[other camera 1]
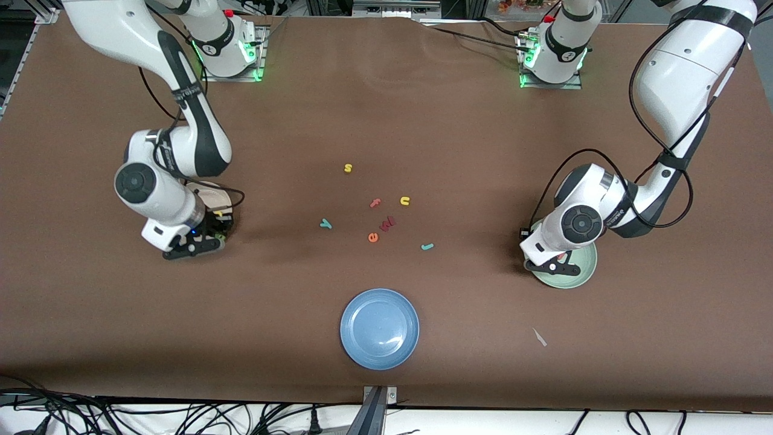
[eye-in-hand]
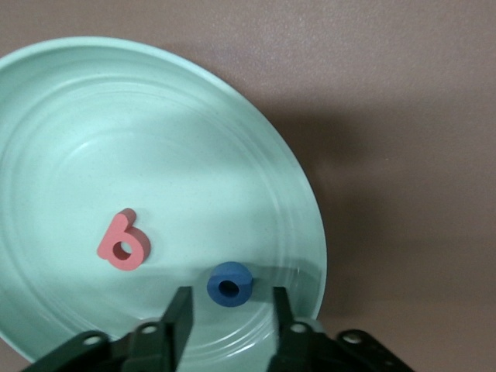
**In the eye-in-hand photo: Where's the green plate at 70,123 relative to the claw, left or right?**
Left.

